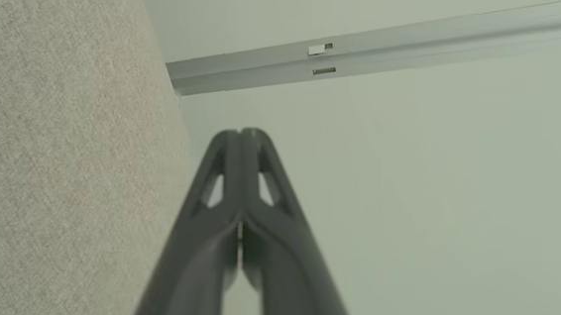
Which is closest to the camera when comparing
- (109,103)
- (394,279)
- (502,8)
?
(109,103)

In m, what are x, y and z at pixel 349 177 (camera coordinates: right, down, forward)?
(0.107, 0.032, 0.790)

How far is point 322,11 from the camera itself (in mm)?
637

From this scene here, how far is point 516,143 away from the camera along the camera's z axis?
2.382 ft

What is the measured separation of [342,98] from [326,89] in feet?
0.088

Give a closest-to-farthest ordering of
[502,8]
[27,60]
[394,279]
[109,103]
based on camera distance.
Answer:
[27,60]
[109,103]
[502,8]
[394,279]

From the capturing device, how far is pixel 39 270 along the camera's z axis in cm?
20.8

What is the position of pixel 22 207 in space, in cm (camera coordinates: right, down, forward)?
(-11.1, 2.2, 20.1)

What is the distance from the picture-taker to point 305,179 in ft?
2.631

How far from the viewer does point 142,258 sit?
0.306 meters

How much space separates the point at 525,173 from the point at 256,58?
0.425 metres

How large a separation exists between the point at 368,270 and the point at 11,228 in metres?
0.756

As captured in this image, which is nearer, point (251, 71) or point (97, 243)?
point (97, 243)

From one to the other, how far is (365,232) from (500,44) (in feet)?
1.185

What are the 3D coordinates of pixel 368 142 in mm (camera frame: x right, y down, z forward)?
(130, -23, 751)

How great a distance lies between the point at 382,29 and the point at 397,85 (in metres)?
0.090

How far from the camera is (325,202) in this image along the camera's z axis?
819 millimetres

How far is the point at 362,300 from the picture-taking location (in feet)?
3.045

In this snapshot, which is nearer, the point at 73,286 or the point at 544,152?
the point at 73,286

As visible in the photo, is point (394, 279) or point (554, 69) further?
point (394, 279)

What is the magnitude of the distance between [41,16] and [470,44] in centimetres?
56.8

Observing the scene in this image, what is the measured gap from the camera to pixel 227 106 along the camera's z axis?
73.0 centimetres

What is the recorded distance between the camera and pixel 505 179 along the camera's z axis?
0.760 m
